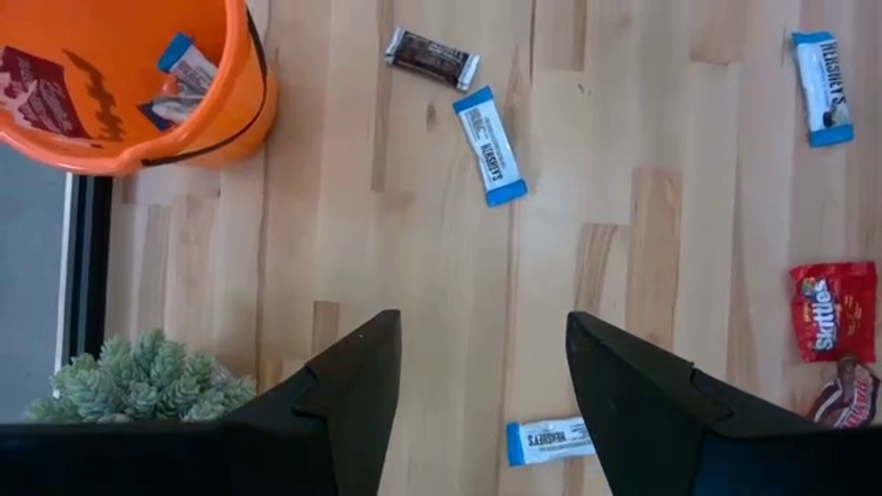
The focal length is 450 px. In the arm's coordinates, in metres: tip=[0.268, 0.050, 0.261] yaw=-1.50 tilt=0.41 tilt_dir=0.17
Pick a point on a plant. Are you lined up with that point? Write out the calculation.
Plant: at (138, 374)
Going straight down, the gripper lands at: (472, 292)
Offset right in the image ≈ -0.223 m
Offset up in the image ≈ -0.050 m
Image right, in the arm's axes = (cos(yaw), sin(yaw)) = (cos(-1.50), sin(-1.50)) = (0.071, -0.997)
Image up, in the arm's axes = (-sin(yaw), cos(yaw)) = (0.997, 0.071)
Move = offset right * image right + offset up * image up = -0.223 * (0.071, -0.997) + (-0.050) * (0.997, 0.071) = (-0.066, 0.219) m
New position = tip + move = (0.268, 0.050) + (-0.066, 0.219) = (0.202, 0.269) m
Length of the move = sqrt((-0.066)^2 + 0.219^2) = 0.229 m
Lined up (within 0.02 m)? 0.229 >= 0.02, so no
